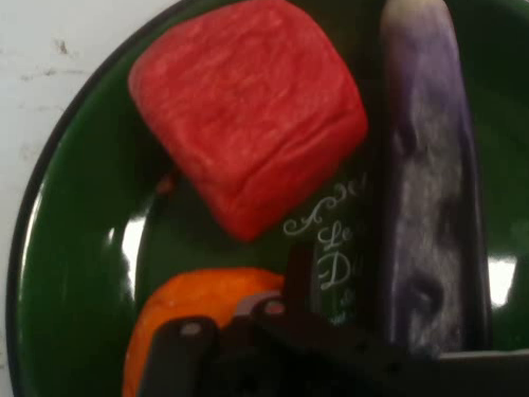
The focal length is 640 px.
(1) If a spotlight sweeping sideways lit the red block located at (245, 90) first and then the eggplant, which way was it moving, right or left? Format: JSON
Solution: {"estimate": "right"}
(2) Sharing only one half of the picture, left or right, which half would mostly show the eggplant? Format: JSON
Solution: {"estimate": "right"}
